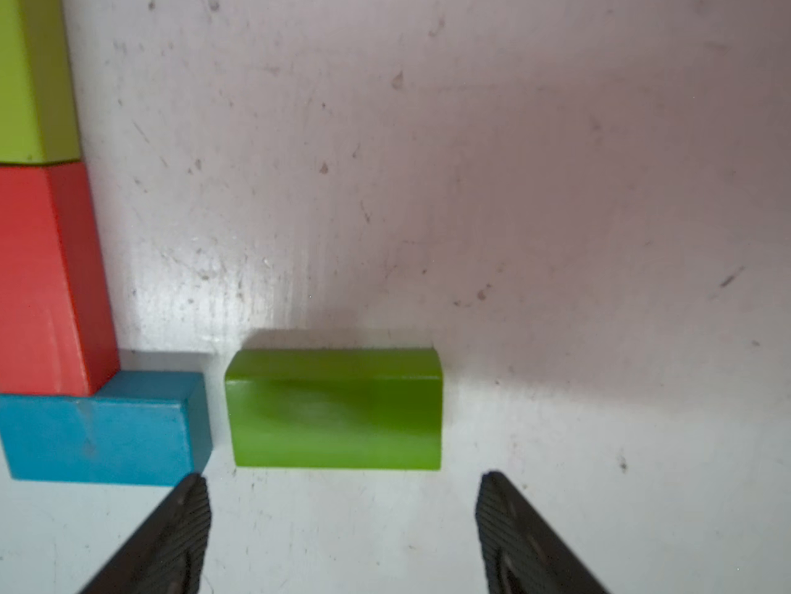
| the white worktop at column 609, row 144 to the blue wooden block at column 95, row 435 straight line (centimeters) | 16.2 |
| viewer distance to the white worktop (centimeters) | 10.5 |
| the small dark-green wooden block at column 333, row 409 major axis length (centimeters) | 5.9 |
| the small dark-green wooden block at column 333, row 409 camera distance (centimeters) | 11.4 |
